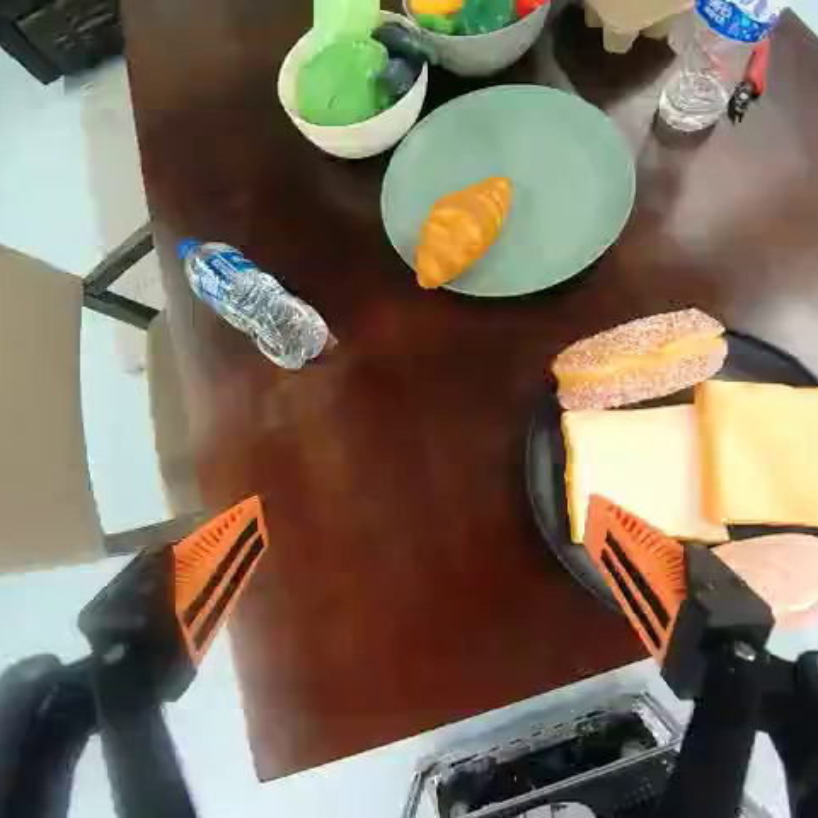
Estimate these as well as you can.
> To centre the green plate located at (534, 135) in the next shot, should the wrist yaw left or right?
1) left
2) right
2)
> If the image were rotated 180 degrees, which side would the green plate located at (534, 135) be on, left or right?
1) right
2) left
2)
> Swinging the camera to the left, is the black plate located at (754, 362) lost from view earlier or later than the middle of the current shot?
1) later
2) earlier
2)
